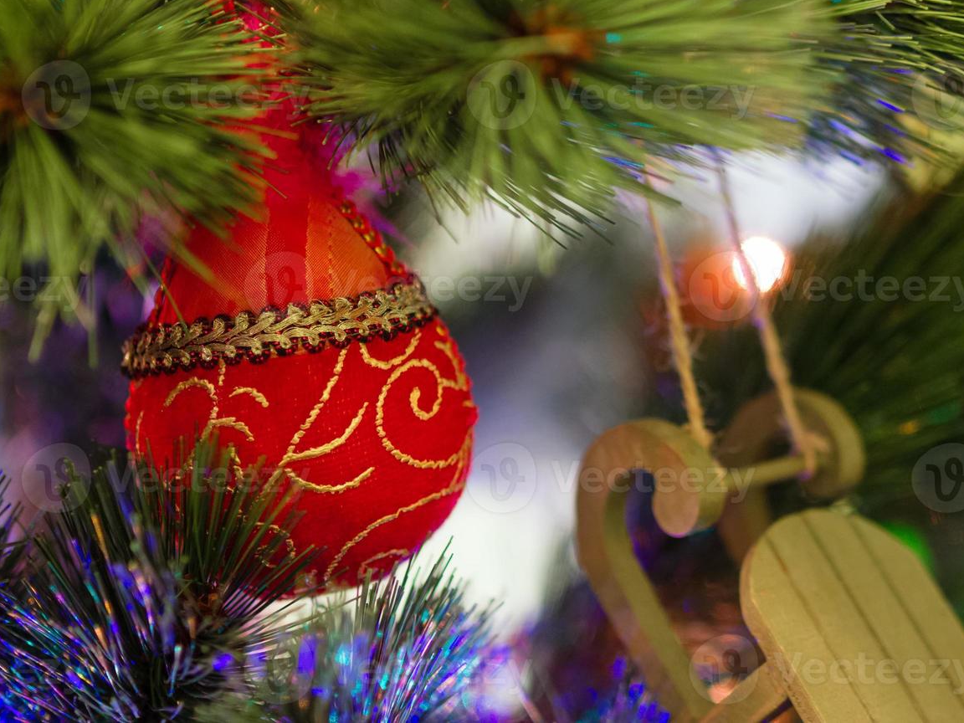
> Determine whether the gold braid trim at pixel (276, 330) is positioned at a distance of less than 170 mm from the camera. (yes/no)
No
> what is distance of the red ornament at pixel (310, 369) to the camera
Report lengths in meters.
0.24 m
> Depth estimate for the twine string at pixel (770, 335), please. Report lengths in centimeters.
31 cm
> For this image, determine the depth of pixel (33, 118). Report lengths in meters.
0.20 m
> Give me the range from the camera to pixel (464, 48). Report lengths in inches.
8 in
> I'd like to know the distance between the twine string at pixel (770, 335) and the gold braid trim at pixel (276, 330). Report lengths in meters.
0.13 m
